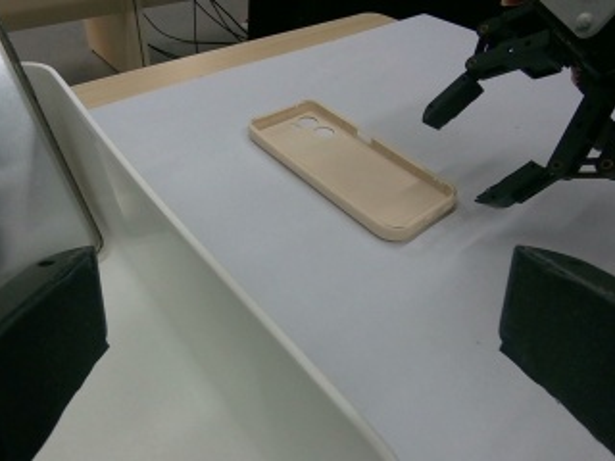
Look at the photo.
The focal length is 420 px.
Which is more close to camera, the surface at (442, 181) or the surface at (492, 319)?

the surface at (492, 319)

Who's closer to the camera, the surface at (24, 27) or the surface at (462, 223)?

the surface at (462, 223)

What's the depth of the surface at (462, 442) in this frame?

roughly 19.7 cm

